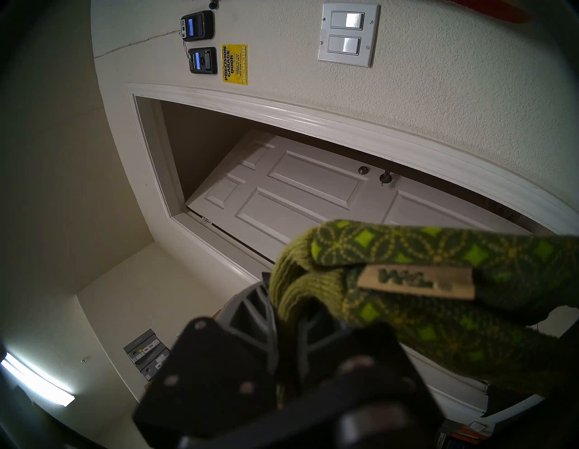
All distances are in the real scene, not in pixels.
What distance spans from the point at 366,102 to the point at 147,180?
146.2cm

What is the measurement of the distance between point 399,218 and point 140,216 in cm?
203.8

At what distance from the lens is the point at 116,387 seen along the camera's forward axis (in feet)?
5.594

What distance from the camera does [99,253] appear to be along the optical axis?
5.559 ft

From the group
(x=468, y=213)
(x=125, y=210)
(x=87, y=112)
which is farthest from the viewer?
(x=125, y=210)

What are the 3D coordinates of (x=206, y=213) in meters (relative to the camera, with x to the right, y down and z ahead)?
(-0.537, -0.067, 1.431)

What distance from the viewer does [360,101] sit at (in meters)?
0.421

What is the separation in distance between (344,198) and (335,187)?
0.102 m

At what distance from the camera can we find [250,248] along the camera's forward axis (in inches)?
49.82

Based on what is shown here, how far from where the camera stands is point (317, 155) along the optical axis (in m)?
1.459

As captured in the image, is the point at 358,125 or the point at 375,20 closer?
the point at 375,20

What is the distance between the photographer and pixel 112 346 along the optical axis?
1.375 meters

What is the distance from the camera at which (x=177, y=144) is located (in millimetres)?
1318

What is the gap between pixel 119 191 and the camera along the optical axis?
1614 mm

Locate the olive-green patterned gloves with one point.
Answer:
(423, 281)

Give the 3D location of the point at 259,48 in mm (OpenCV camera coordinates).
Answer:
(-68, -420, 481)

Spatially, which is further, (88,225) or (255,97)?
(88,225)

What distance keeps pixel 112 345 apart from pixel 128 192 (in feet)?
3.958
